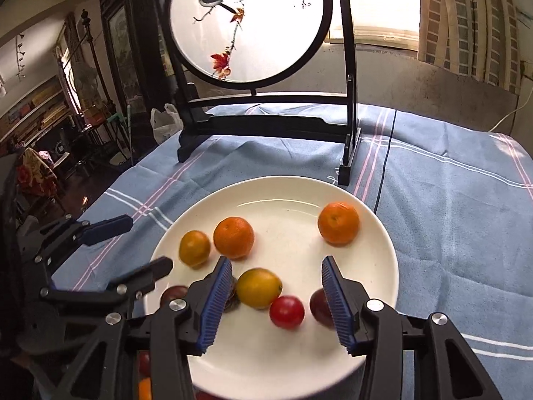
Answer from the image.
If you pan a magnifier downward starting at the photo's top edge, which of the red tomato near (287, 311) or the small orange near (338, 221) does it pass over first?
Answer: the small orange
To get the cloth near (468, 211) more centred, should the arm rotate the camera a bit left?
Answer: no
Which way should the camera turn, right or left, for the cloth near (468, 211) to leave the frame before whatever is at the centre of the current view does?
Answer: left
